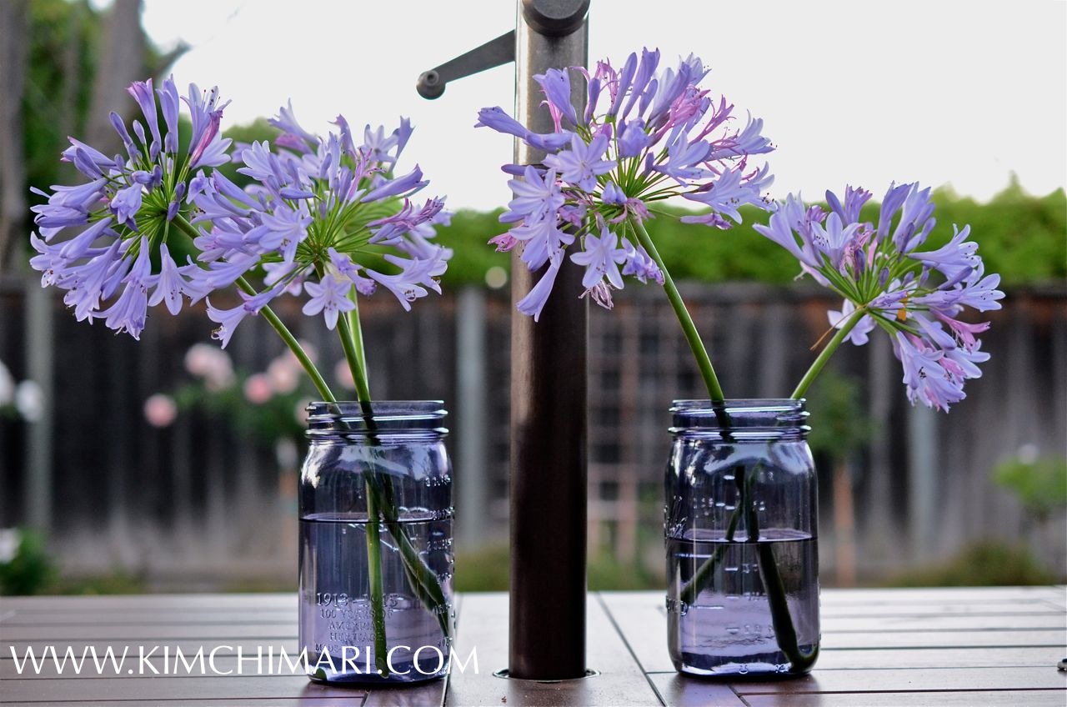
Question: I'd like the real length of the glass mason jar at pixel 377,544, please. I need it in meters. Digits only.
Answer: 0.174

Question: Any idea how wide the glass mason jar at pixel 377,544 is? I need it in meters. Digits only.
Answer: 0.094

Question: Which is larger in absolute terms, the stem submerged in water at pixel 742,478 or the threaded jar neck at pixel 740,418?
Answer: stem submerged in water

